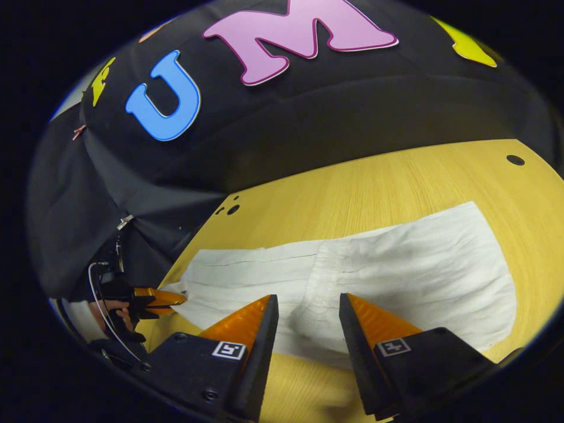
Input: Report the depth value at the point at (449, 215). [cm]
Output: 19.1 cm
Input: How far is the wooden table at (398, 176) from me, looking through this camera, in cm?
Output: 35.2 cm
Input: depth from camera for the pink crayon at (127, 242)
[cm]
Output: No pink crayon in view
